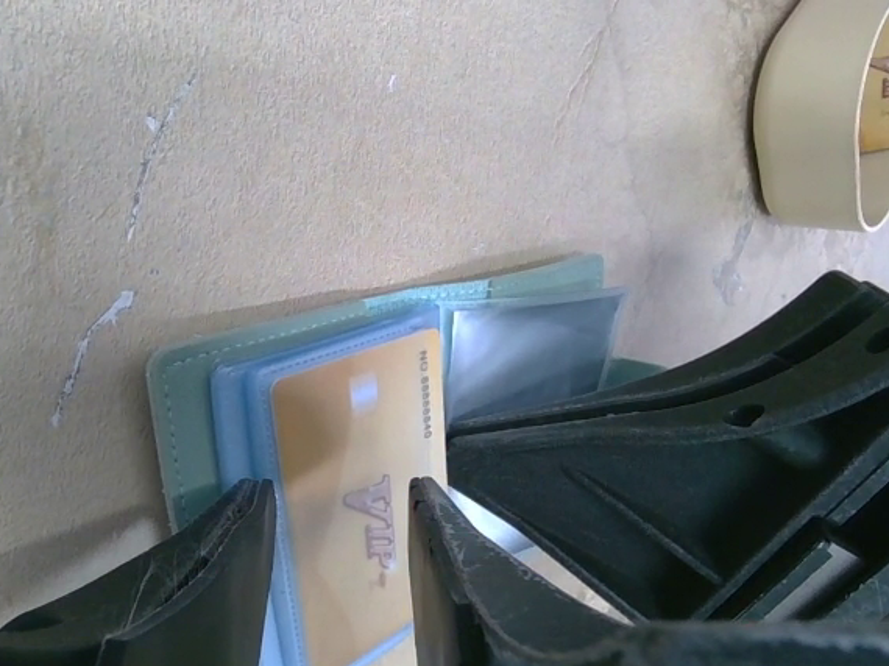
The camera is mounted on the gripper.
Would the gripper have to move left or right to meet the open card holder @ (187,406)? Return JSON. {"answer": "left"}
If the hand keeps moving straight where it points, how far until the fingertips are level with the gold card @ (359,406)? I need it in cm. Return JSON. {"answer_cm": 2.4}
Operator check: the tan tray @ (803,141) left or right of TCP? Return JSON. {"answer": "right"}
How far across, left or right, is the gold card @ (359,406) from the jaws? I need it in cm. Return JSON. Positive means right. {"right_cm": 0.4}
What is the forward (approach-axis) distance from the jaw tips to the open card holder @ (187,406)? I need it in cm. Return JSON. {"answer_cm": 1.1}
